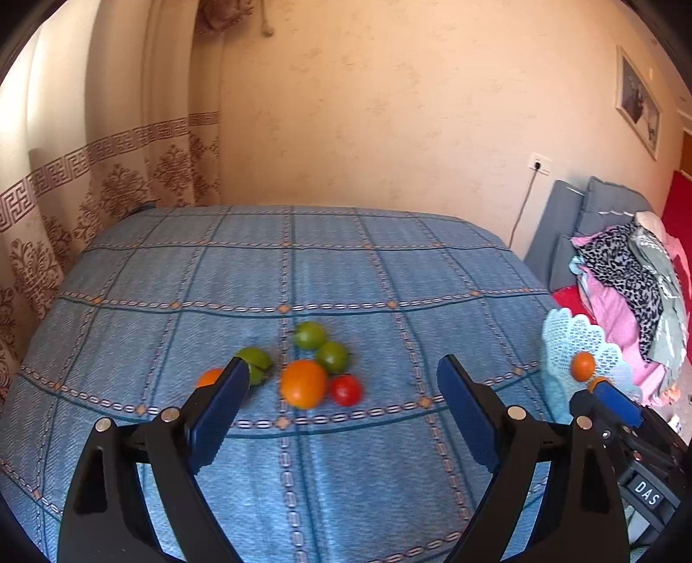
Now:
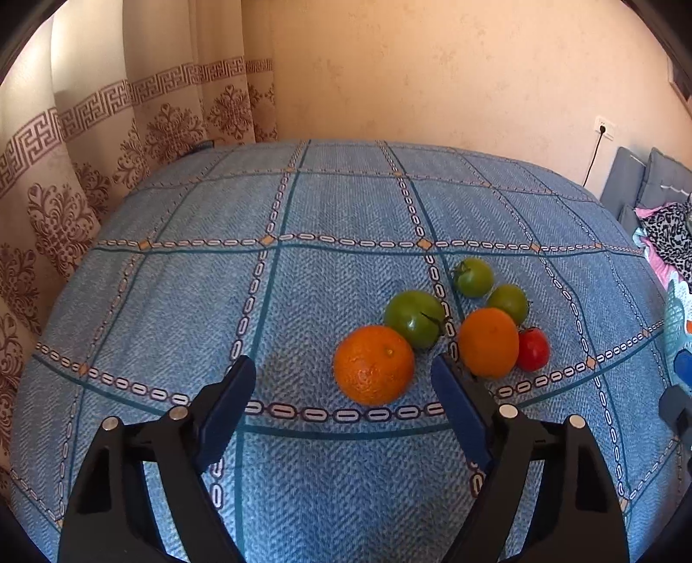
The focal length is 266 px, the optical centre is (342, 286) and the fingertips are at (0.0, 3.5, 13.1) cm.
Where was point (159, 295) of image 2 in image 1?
[107, 339]
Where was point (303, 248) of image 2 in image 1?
[196, 313]
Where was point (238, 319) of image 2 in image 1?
[152, 359]
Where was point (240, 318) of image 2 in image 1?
[153, 359]
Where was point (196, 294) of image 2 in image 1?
[129, 341]
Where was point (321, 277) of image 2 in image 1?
[204, 334]
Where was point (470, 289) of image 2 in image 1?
[304, 344]
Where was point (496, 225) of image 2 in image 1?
[357, 288]
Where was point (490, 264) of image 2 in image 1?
[336, 323]
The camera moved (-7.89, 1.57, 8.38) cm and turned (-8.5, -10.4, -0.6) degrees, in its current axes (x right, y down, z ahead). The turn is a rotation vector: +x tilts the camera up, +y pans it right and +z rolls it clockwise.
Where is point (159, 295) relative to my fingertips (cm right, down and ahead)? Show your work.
Match in image 1: (107, 339)
Lens distortion: too large to triangulate
Depth by eye ≈ 16.4 cm
Right of the camera ≈ -13.7 cm
Down from the camera ≈ 0.7 cm
From the fingertips = (right, down, depth) − fingertips = (-13.7, 0.7, 16.4) − (0.0, 3.5, 13.1) = (-13.7, -2.8, 3.3) cm
Between the fingers? no
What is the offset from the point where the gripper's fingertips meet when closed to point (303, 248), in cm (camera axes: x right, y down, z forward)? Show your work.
Match in image 1: (196, 313)
Lens distortion: too large to triangulate
Depth by eye ≈ 19.6 cm
Right of the camera = (x − centre x) × depth ÷ focal length = (303 − 342) × 19.6 ÷ 266 = -2.9 cm
Down from the camera = (y − centre y) × depth ÷ focal length = (248 − 286) × 19.6 ÷ 266 = -2.8 cm
From the fingertips = (right, down, depth) − fingertips = (-2.9, -2.8, 19.6) − (0.0, 3.5, 13.1) = (-2.9, -6.3, 6.5) cm
Between the fingers? no
